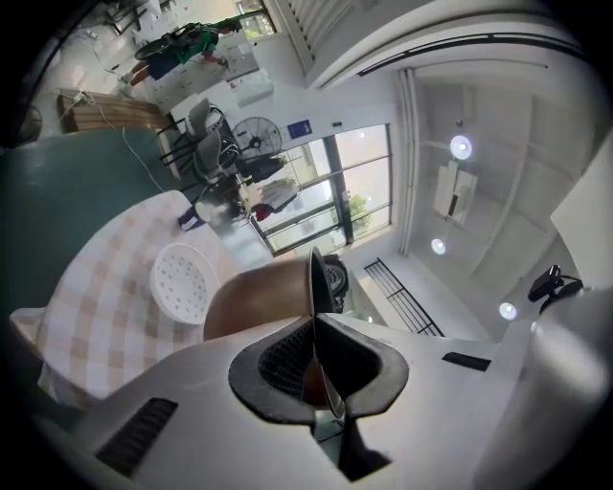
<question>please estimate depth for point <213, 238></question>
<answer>0.54 meters</answer>
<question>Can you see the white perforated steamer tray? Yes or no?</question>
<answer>yes</answer>
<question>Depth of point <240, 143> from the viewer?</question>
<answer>2.23 meters</answer>
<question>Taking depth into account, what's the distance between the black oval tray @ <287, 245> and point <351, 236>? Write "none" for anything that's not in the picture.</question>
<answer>none</answer>
